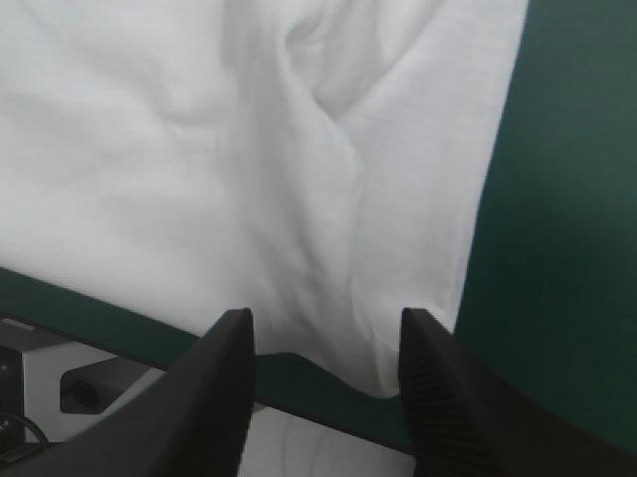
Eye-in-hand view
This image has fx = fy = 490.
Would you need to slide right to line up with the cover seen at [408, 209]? Yep
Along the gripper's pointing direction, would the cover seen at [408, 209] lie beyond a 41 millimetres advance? Nope
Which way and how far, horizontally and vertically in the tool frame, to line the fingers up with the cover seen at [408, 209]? Right: 24 millimetres, then up: 27 millimetres
